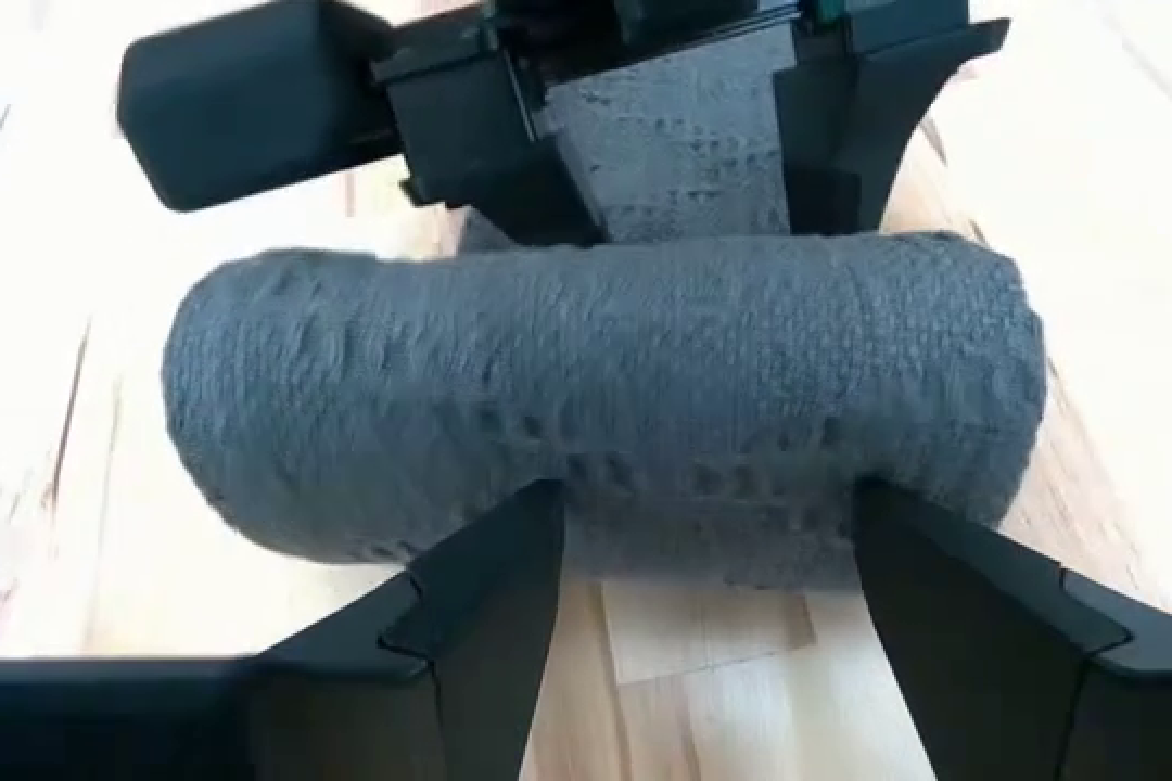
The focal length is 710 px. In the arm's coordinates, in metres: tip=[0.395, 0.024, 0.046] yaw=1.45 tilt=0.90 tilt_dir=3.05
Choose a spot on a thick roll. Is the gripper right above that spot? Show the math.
Thick roll: at (610, 424)
Going straight down, the gripper lands at: (721, 512)
Offset right in the image ≈ -0.016 m
Offset up in the image ≈ 0.008 m
Image right, in the arm's axes = (cos(yaw), sin(yaw)) = (cos(1.45), sin(1.45)) = (0.121, 0.993)
Image up, in the arm's axes = (-sin(yaw), cos(yaw)) = (-0.993, 0.121)
Move = offset right × image right + offset up × image up = -0.016 × (0.121, 0.993) + 0.008 × (-0.993, 0.121) = (-0.010, -0.015) m
Target = tip + move = (0.395, 0.024) + (-0.010, -0.015) = (0.385, 0.009) m
Distance to move = √((-0.010)² + (-0.015)²) = 0.018 m
Lined up (within 0.02 m)? 0.018 < 0.02, so yes
